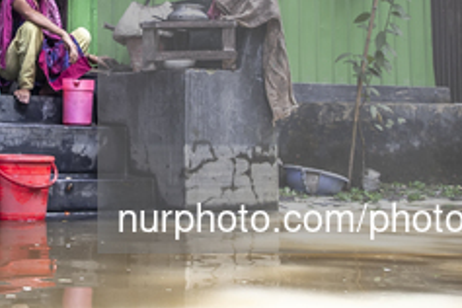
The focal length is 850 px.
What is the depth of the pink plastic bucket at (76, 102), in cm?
595.3
